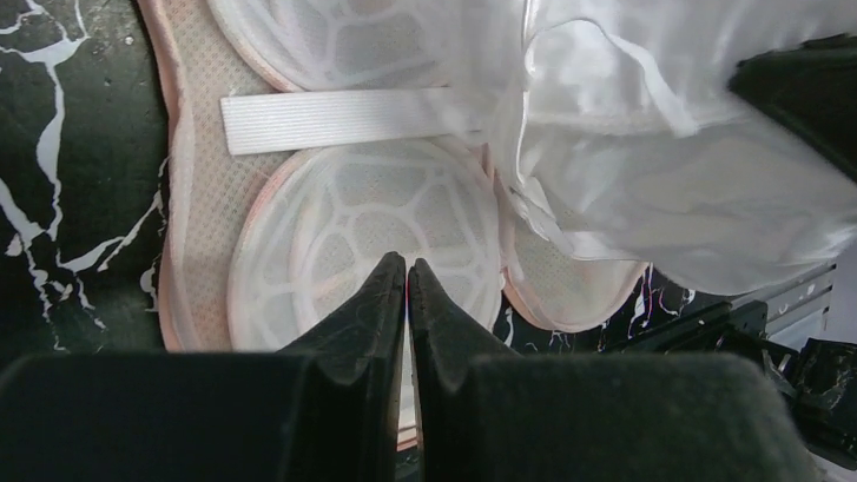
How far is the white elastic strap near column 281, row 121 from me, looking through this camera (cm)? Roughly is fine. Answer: 20 centimeters
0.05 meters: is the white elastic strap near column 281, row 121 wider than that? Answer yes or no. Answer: no
